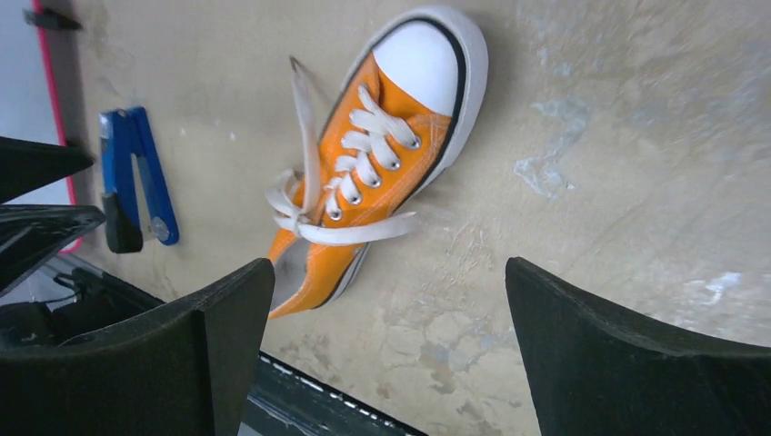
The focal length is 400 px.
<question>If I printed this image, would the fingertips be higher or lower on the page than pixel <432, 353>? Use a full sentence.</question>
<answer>The fingertips are higher in the image.</answer>
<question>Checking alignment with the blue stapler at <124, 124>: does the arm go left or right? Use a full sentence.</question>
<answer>The side of the gripper that the blue stapler at <124, 124> is on is the left.</answer>
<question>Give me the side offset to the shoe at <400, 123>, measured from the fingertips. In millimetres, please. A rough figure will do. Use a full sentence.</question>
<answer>The lateral shift required before the jaws line up with the shoe at <400, 123> is 6 mm right.</answer>
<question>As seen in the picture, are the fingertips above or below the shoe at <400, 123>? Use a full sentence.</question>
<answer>The fingertips appear below the shoe at <400, 123> in the picture.</answer>
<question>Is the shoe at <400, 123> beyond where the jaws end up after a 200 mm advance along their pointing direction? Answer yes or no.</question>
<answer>No</answer>
